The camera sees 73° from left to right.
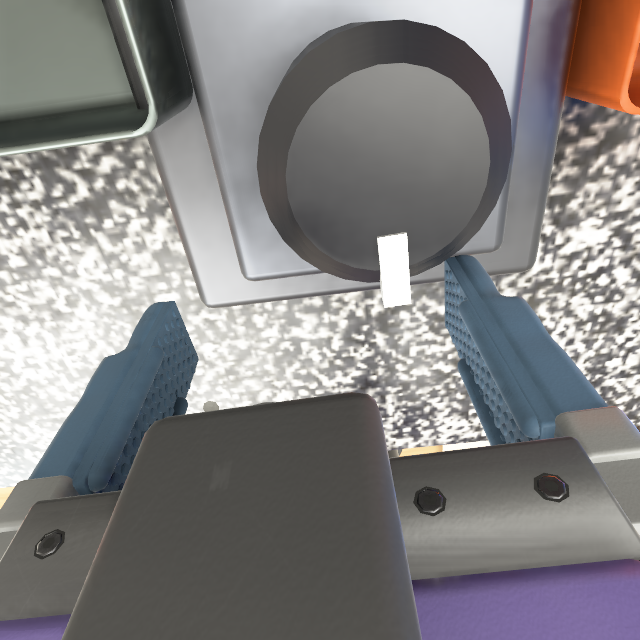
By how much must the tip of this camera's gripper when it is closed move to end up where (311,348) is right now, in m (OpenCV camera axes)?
(-0.004, 0.024, 0.163)

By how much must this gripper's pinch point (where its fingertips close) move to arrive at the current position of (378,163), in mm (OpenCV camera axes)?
(17, -36, -50)

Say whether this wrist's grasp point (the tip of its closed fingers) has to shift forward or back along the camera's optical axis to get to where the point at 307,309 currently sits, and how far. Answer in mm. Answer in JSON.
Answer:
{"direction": "forward", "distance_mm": 143}

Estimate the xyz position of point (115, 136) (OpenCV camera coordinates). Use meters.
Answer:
(-0.072, -0.065, 0.152)

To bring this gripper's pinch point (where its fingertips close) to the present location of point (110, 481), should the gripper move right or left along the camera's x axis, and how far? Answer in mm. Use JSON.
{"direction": "left", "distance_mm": 47}

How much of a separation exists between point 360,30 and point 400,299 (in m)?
0.069

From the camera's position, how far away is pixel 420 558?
0.192 feet

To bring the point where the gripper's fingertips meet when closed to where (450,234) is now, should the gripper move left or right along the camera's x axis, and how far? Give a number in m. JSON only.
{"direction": "right", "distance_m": 0.039}

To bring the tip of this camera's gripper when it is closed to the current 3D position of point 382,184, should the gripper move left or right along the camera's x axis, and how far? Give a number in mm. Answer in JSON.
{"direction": "right", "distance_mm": 19}

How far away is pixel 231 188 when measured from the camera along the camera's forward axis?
0.173 m

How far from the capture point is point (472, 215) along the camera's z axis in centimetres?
11.6

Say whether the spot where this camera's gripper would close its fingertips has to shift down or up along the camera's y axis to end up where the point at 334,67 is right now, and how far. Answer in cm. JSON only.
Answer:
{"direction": "up", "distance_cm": 5.5}

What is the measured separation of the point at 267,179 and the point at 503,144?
6.2 cm

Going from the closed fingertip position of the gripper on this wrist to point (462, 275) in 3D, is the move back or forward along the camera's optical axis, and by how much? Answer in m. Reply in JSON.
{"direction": "back", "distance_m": 0.023}

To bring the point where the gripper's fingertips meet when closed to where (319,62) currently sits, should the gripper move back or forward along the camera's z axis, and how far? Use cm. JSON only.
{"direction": "back", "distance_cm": 5.9}

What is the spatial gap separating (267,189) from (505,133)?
63mm

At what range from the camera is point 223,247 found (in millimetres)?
236

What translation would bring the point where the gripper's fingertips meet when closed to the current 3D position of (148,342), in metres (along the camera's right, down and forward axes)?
(-0.050, 0.010, -0.025)

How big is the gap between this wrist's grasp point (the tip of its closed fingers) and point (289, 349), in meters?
0.166

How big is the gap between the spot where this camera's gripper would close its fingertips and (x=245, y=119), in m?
0.075
